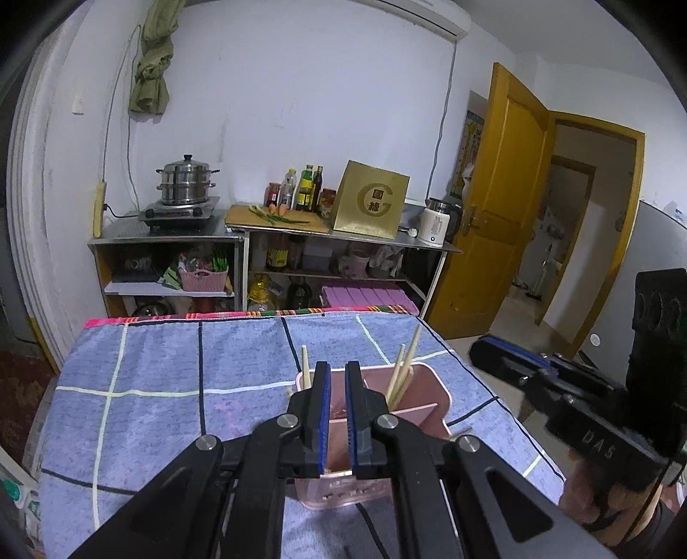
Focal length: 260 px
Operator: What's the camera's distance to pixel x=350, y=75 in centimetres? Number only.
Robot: 109.2
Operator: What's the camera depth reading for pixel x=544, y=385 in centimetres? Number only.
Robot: 10.0
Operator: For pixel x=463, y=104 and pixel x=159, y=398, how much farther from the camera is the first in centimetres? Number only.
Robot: 100.1
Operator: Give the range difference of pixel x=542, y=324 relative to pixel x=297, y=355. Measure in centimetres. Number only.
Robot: 205.2
